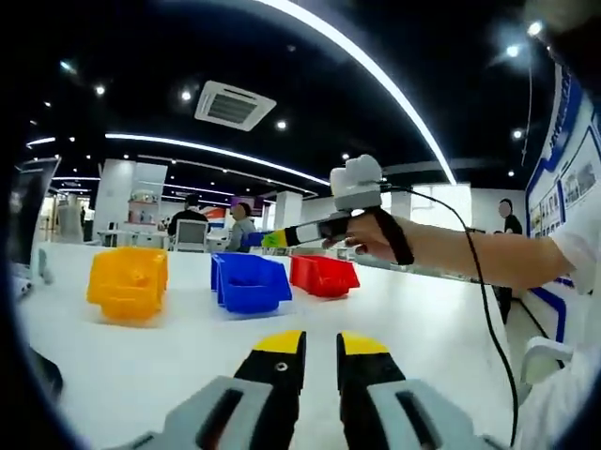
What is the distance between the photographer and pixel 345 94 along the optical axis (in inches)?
81.35

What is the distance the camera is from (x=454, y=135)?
7.706ft

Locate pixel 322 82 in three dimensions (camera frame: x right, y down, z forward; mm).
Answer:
(102, -1976, 1852)

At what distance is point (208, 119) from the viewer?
2.130 metres

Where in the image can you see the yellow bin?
(127, 281)

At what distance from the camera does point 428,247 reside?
0.225 m

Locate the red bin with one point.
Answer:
[322,274]

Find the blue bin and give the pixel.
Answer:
(247,281)

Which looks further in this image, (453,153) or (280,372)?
(453,153)

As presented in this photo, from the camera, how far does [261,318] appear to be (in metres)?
0.278

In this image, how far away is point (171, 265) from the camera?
520 millimetres

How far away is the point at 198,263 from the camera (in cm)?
63.1

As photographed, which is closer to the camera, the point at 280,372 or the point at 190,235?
the point at 280,372

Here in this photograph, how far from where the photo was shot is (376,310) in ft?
1.163

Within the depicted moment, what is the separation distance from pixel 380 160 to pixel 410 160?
68.9cm

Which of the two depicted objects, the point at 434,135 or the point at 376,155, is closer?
the point at 434,135

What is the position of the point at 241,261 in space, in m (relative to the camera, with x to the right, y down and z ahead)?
(-0.161, 0.042, 0.419)

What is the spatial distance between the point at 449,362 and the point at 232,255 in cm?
43.4

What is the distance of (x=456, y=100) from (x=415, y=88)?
625 mm

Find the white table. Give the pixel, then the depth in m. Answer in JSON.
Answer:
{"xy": [168, 352], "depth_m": 0.136}

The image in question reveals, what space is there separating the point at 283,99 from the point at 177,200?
442.6 centimetres
